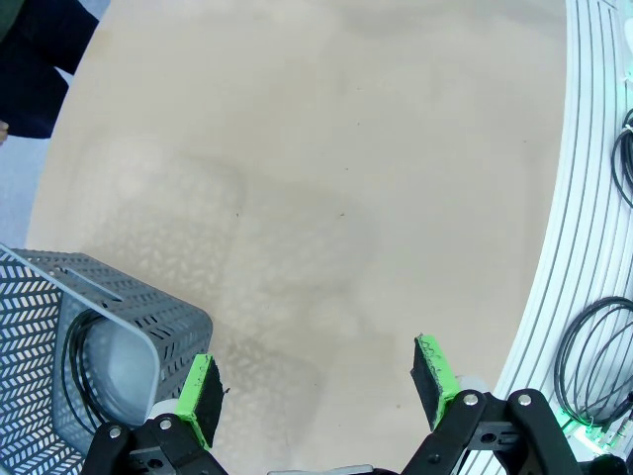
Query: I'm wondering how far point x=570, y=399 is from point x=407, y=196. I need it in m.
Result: 0.462 m
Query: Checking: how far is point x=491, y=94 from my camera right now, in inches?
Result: 12.6 in
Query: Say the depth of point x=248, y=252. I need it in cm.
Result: 34.2 cm
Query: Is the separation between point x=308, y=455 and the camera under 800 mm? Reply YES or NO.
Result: YES
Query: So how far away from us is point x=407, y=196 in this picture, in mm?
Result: 328 mm
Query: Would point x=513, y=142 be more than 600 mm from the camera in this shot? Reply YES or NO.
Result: NO
